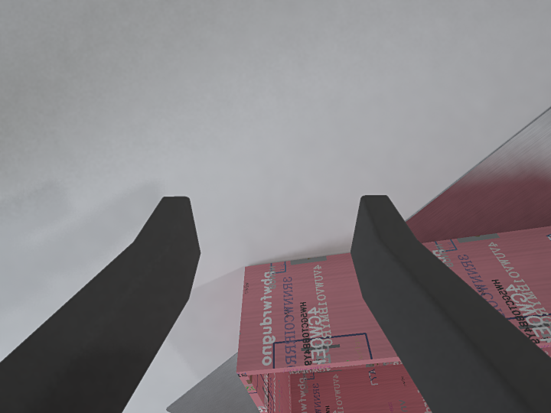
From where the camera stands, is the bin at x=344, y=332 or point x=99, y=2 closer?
Point x=99, y=2

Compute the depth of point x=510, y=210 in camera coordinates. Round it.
20 cm

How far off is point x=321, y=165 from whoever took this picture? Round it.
18 cm

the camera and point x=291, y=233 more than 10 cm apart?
Yes

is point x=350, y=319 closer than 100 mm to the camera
No

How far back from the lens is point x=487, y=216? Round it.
20 cm

